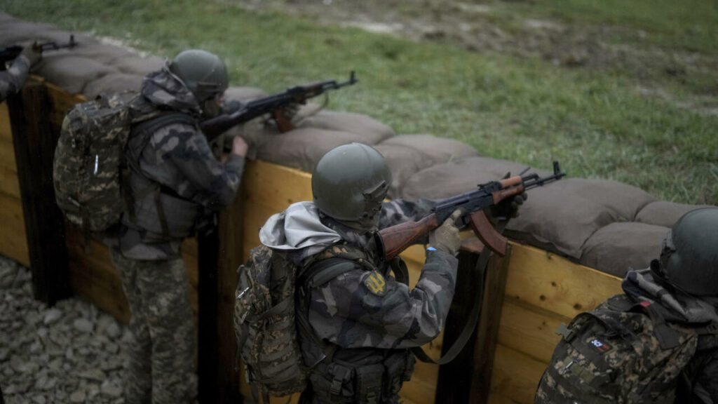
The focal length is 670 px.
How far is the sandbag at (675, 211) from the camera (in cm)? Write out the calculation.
Opposite edges: (634, 220), (714, 206)
Physical size: about 41.0 cm
Size in pixels = sqrt((714 - 634)^2 + (220 - 206)^2) = 81 px
Depth = focal length * physical size / size in pixels = 670 * 41.0 / 81 = 339.1 cm
